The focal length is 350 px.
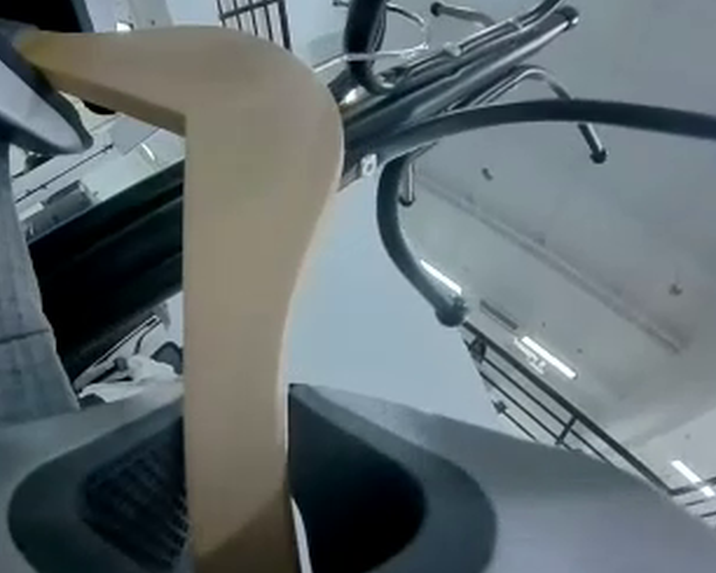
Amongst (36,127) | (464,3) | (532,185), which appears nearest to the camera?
(36,127)

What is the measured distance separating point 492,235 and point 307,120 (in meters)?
6.562

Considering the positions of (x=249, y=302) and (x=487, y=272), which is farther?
(x=487, y=272)

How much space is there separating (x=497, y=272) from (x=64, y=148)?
6962 millimetres

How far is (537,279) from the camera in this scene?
608.9 cm

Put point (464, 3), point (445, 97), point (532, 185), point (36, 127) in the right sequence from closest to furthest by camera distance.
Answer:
1. point (36, 127)
2. point (445, 97)
3. point (464, 3)
4. point (532, 185)

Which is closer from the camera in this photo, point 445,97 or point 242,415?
point 242,415

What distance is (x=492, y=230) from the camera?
6.129 m

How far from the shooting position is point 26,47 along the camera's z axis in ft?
0.237

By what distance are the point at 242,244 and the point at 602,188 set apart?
225.25 inches

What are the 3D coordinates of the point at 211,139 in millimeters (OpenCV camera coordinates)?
(-41, -42, 89)

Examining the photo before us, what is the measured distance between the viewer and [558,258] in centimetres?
581.2

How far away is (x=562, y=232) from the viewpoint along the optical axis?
214.04 inches

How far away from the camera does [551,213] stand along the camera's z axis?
17.552 feet

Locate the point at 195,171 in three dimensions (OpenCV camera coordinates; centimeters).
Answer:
(-4.4, -3.1, 8.6)

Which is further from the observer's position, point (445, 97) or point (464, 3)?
point (464, 3)

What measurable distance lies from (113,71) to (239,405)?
0.116 meters

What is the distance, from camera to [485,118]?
0.599 feet

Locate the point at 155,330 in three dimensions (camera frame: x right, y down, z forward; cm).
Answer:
(-150.2, 39.0, 241.6)

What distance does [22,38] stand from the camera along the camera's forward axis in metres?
0.072

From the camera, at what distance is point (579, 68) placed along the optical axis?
367.3cm

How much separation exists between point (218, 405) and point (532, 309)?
7.164 meters

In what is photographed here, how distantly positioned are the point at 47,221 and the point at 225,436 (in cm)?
343.2
